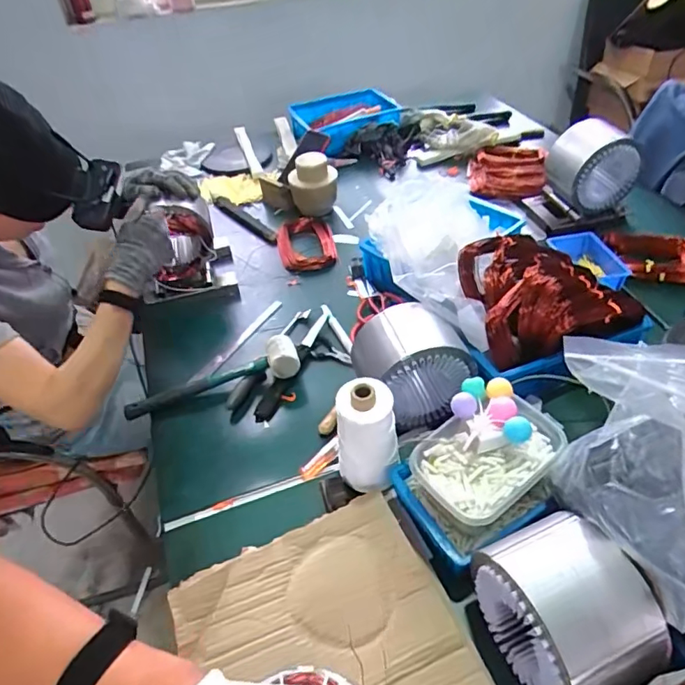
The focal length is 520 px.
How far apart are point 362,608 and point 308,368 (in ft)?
1.341

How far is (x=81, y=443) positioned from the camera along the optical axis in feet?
3.377

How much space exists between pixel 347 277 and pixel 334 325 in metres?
0.133

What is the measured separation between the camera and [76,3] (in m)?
1.727

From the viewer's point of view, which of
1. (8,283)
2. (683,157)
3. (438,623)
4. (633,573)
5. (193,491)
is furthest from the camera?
(683,157)

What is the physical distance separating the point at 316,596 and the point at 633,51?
2.386 metres

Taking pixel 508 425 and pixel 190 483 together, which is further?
pixel 190 483

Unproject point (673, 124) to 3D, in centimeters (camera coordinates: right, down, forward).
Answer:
(79.6, -52.4, 124.8)

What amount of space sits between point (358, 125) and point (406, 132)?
0.134m

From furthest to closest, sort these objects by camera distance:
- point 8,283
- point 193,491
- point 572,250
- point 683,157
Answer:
point 683,157
point 572,250
point 8,283
point 193,491

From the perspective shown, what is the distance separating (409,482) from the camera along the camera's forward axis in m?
0.673

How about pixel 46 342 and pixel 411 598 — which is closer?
pixel 411 598

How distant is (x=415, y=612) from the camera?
0.583 meters

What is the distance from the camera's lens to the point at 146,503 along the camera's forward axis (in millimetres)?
1273

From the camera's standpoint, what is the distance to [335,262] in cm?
109.7

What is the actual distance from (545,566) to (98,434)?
88.5 centimetres

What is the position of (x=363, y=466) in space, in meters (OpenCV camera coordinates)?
(0.027, 0.160, 0.670)

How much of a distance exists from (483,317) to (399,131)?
2.776 feet

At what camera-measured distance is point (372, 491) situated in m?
0.682

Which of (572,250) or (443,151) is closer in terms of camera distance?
(572,250)

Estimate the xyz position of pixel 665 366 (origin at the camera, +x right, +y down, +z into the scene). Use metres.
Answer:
(0.254, 0.019, 0.408)

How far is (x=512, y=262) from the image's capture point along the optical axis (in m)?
0.838

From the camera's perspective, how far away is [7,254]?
832 millimetres
